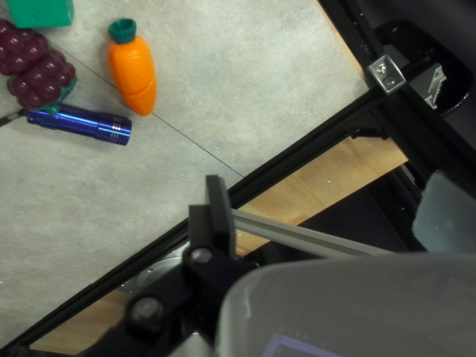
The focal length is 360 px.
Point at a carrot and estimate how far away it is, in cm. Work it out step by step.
Location: (131, 62)
Endpoints: (112, 72), (153, 61)
Span in the image = √((153 - 112)² + (72 - 61)²) = 42 px
Actual span ≈ 3.3 cm
Depth = focal length × actual span / span in the image = 360 × 3.3 / 42 = 28.3 cm
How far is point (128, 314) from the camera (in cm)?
9.5
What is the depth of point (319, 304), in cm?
7.2
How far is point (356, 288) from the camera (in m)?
0.075
